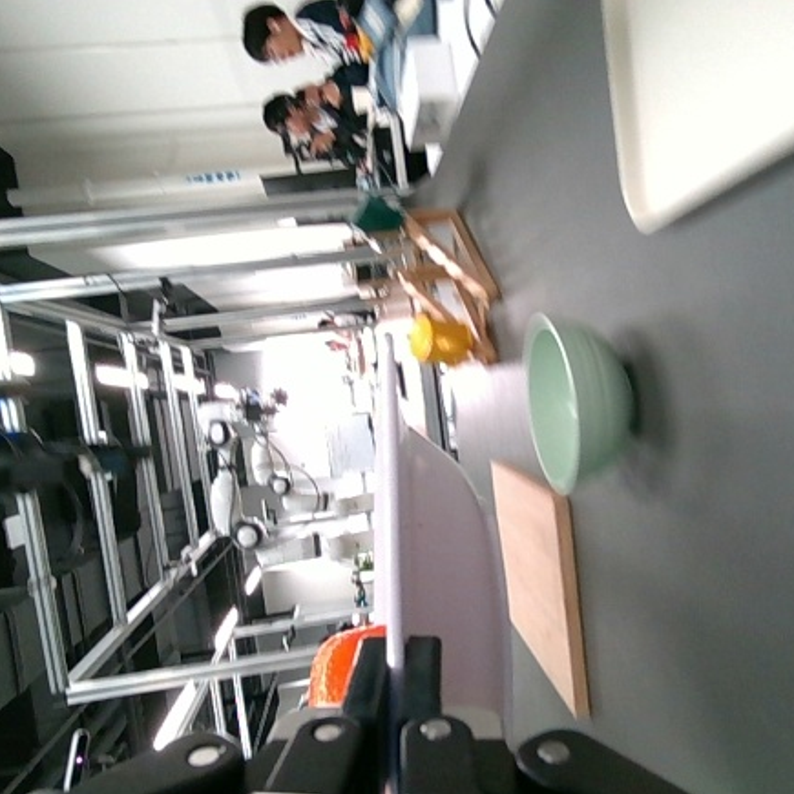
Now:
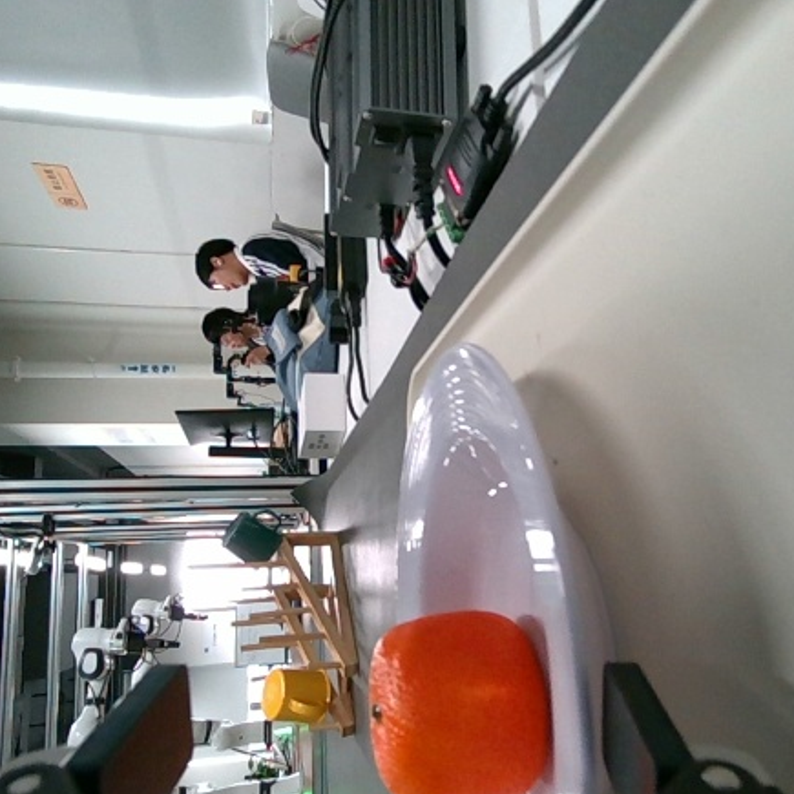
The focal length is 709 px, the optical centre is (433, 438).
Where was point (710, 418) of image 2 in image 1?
out of view
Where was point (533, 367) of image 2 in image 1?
out of view
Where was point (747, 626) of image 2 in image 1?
out of view
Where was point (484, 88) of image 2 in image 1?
out of view
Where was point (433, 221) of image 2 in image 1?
out of view
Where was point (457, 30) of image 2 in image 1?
out of view
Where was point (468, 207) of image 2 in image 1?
out of view
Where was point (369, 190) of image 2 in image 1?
out of view
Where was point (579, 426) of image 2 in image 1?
out of view
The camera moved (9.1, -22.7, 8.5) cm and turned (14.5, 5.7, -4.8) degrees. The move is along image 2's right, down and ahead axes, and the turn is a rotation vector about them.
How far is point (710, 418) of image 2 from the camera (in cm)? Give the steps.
Same point in image 1: out of view, so can't triangulate
Estimated depth: about 16.0 cm
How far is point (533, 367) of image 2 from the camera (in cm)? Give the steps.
Same point in image 1: out of view, so can't triangulate
Estimated depth: about 26.6 cm
